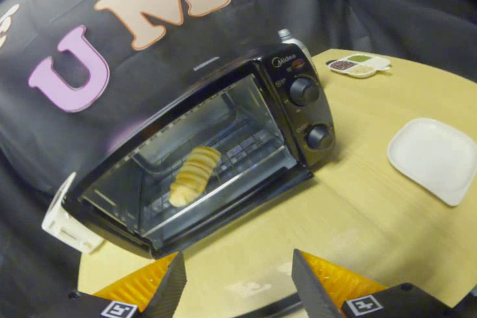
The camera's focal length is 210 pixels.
[request] What does the ridged pastry measure across, in metres? Reply in plain English.
[reply] The breadth of the ridged pastry is about 0.041 m.
[request] The ridged pastry is how far from the camera, in metres? Reply in plain English.
[reply] The image puts the ridged pastry at a depth of 0.257 m.
[request] How far is the toaster oven at (x=207, y=153) located from the tabletop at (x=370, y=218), in metres? Reply in plain English.
[reply] The real-world distance between the toaster oven and the tabletop is approximately 0.231 m.
[request] What's the z-distance of the tabletop from the camera, in metres? Reply in plain English.
[reply] The range from the camera to the tabletop is 0.215 m.
[request] The toaster oven is how far from the camera, in metres? Reply in plain English.
[reply] The distance between the lens and the toaster oven is 0.285 m.
